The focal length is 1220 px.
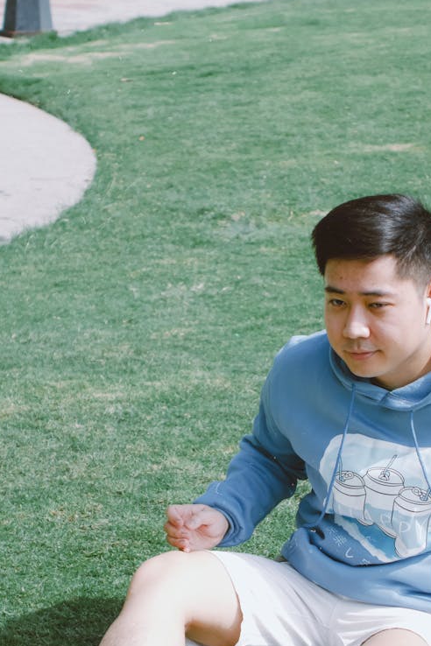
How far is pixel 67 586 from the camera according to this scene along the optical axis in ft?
10.8

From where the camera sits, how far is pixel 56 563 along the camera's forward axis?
11.2ft

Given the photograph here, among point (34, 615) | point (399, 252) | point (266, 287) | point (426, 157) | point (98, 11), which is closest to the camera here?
point (399, 252)

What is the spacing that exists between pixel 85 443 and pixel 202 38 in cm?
824

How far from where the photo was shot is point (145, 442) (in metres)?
4.21

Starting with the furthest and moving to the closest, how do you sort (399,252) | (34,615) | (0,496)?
(0,496) → (34,615) → (399,252)

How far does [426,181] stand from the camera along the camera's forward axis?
7.11 metres

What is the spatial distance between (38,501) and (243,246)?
2799 mm

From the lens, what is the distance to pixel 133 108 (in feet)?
30.7

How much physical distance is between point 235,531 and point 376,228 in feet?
2.69

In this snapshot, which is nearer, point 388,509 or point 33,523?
point 388,509

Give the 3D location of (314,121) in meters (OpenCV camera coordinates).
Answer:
(0.69, -1.42, 8.65)

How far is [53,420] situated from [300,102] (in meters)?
5.28

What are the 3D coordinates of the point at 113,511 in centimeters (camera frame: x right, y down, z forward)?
(-31, 58, 373)

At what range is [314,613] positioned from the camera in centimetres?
275

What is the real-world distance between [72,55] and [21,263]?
18.9ft

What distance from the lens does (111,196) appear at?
7.30 metres

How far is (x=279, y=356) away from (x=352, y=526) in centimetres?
44

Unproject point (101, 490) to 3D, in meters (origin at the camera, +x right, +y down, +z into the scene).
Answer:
(-0.36, 0.53, 3.87)

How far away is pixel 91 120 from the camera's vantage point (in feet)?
30.1

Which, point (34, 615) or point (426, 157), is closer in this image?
point (34, 615)

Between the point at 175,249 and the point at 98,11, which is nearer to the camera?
the point at 175,249

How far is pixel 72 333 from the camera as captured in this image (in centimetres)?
528
